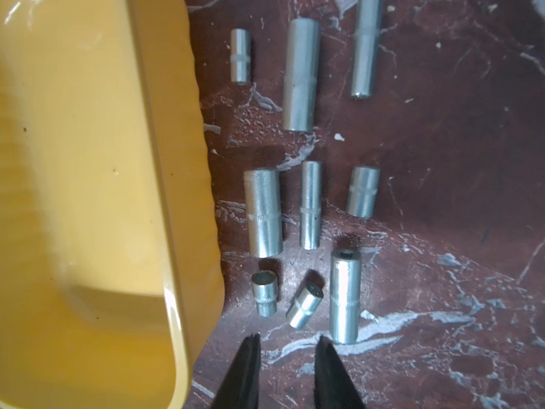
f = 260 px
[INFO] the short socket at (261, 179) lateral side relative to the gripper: Left
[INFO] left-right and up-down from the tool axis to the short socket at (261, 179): 14 millimetres left, 36 millimetres up
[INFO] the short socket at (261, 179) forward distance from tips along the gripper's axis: 67 millimetres
